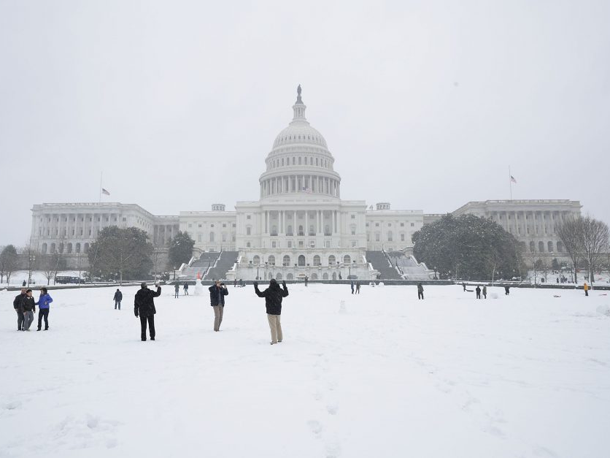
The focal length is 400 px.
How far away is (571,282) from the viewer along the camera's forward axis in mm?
61065

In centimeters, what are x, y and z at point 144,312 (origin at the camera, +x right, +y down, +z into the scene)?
(-463, 239, 1146)

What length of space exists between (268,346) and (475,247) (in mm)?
56246

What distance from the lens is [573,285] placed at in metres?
41.1

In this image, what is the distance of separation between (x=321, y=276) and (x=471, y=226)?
2789cm

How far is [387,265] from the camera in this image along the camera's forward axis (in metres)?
78.9

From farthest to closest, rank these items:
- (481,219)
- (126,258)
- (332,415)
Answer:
1. (481,219)
2. (126,258)
3. (332,415)

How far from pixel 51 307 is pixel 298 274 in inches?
2203

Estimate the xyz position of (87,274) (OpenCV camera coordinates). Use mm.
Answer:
(-33626, 6987, 61337)

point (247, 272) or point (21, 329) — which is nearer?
point (21, 329)

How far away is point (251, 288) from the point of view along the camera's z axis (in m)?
45.9

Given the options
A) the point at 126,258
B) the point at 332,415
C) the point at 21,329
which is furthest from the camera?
the point at 126,258

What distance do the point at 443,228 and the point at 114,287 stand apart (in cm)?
5316

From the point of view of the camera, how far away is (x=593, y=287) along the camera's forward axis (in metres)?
38.7

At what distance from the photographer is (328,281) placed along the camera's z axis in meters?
58.6

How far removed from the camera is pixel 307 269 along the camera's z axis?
252 ft

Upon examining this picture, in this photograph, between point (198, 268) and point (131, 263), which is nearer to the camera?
point (131, 263)

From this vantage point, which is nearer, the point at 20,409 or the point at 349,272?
the point at 20,409

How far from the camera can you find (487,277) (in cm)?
6065

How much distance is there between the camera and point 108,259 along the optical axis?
56729mm

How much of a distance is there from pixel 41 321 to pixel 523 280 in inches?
2513

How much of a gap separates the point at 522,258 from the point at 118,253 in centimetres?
6140

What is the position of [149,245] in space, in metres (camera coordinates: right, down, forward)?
(-28.65, 3.10, 73.63)
